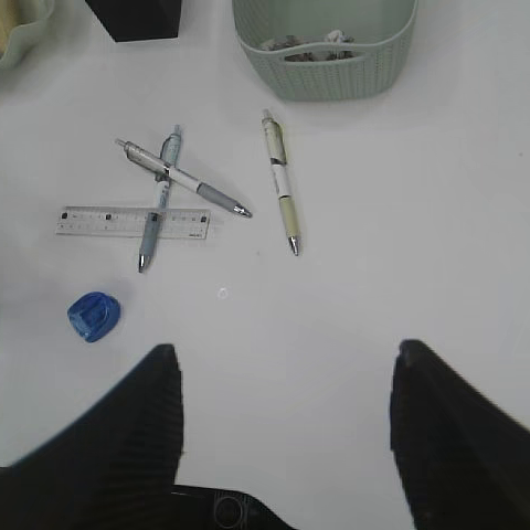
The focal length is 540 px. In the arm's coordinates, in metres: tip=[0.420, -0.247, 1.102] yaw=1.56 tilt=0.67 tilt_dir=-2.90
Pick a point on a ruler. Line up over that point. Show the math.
Ruler: at (107, 221)
Going straight down, the gripper lands at: (355, 363)
Gap right in the image ≈ -0.232 m
Gap up in the image ≈ 0.134 m
Image right, in the arm's axes = (cos(yaw), sin(yaw)) = (cos(1.56), sin(1.56)) = (0.011, 1.000)
Image up, in the arm's axes = (-sin(yaw), cos(yaw)) = (-1.000, 0.011)
Move = gap right × image right + gap up × image up = -0.232 × (0.011, 1.000) + 0.134 × (-1.000, 0.011) = (-0.137, -0.231) m
Goal = tip + move = (0.420, -0.247) + (-0.137, -0.231) = (0.283, -0.478) m
Distance to move = √((-0.137)² + (-0.231)²) = 0.269 m
Lined up before the move (within 0.02 m)? 0.269 ≥ 0.02, so no
